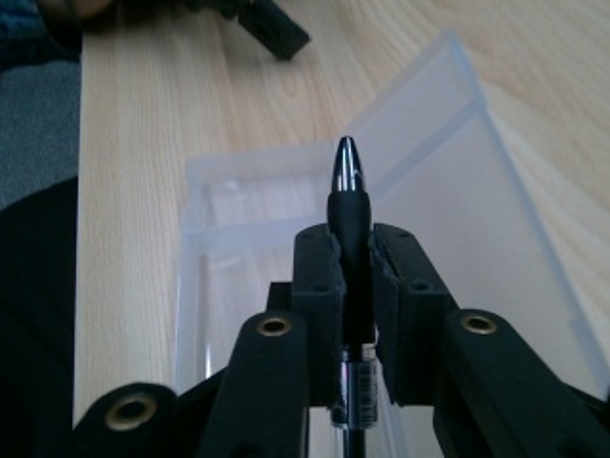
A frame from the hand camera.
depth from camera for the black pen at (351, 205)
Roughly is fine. 10 centimetres
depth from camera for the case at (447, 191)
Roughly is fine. 20 centimetres
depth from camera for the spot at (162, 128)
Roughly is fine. 24 centimetres
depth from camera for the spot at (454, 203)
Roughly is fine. 20 centimetres
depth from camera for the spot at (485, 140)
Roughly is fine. 22 centimetres
